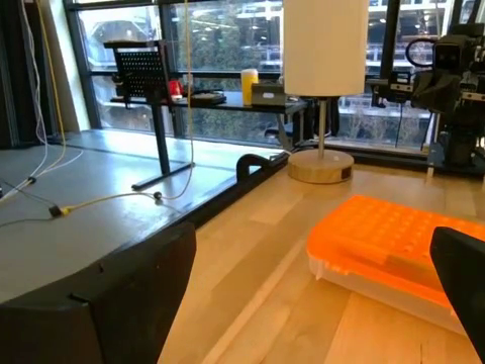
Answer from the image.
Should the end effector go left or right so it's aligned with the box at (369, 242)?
Right

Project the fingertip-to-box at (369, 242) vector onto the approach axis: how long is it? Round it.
Roughly 21 cm

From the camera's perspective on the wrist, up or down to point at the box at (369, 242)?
Down

